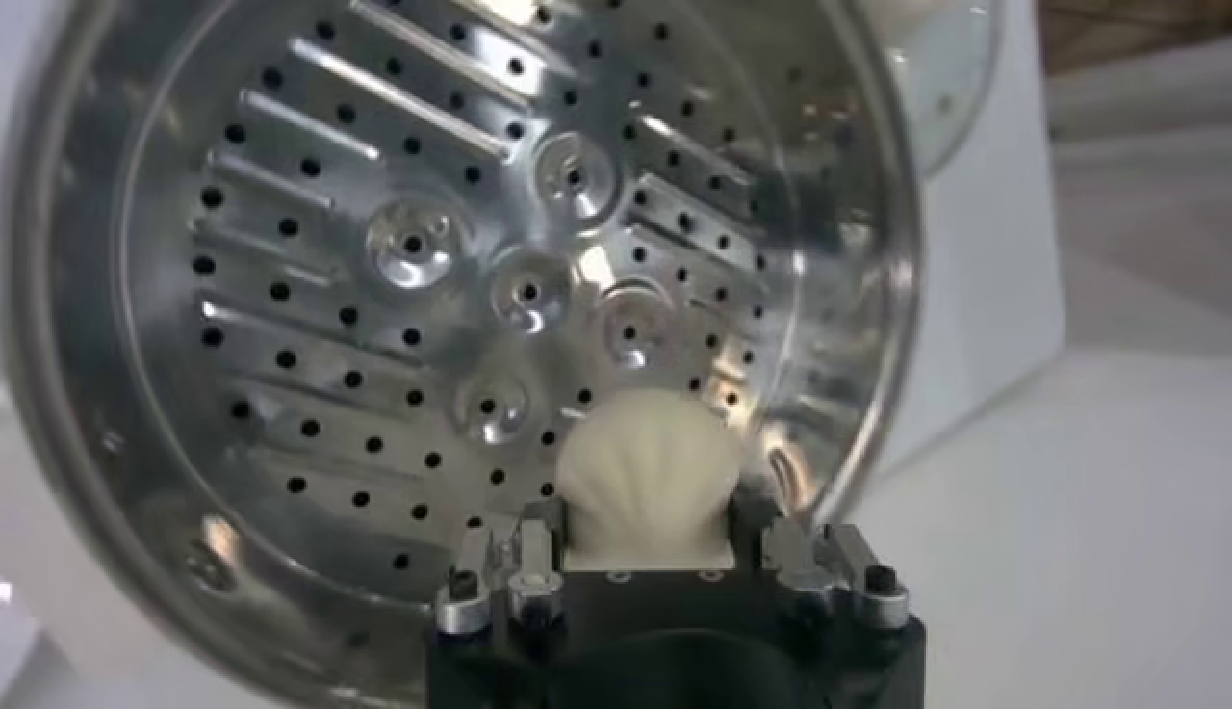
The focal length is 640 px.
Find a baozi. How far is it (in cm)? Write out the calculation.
Pixel: (641, 476)
Edges: (557, 479), (740, 479)
Size in pixels = 740 - 557 = 183 px
Real size ≈ 6.4 cm
Distance = focal length × real size / size in pixels = 640 × 6.4 / 183 = 22.4 cm
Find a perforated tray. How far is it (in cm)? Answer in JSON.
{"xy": [368, 309], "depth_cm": 24.3}
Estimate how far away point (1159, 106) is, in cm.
118.5
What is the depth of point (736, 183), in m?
0.305
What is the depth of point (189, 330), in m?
0.216
